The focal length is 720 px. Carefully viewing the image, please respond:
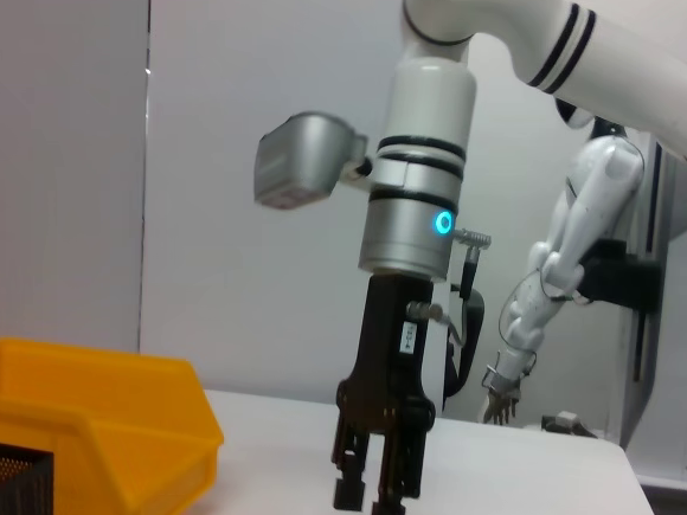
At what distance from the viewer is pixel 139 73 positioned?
35.03 inches

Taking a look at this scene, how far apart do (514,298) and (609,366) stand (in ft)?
1.963

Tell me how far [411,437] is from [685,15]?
2.233m

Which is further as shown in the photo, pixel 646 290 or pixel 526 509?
pixel 646 290

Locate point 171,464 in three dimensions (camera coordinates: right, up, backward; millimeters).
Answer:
(-138, -166, -579)

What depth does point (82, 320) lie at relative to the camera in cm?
80.8

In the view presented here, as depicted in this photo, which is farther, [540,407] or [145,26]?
[540,407]

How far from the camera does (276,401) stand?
876mm

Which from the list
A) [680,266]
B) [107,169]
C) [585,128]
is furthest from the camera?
[585,128]

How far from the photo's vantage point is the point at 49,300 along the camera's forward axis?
0.744 metres

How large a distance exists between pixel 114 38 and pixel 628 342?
1.648 m

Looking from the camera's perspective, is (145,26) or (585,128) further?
(585,128)

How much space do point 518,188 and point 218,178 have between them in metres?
1.678

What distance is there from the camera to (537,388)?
243.3 cm

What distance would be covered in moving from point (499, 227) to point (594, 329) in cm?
44.8

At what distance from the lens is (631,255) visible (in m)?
1.982

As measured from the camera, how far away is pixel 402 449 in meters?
0.467

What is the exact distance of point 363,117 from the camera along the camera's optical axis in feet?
2.856

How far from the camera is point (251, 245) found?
0.902 metres

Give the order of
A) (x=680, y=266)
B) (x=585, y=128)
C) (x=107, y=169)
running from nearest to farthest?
1. (x=107, y=169)
2. (x=680, y=266)
3. (x=585, y=128)

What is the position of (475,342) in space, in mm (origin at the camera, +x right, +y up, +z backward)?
(386, -250, -2127)

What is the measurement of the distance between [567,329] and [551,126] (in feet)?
2.196

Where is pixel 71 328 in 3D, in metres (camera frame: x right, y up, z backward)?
(-0.297, -0.078, -0.788)
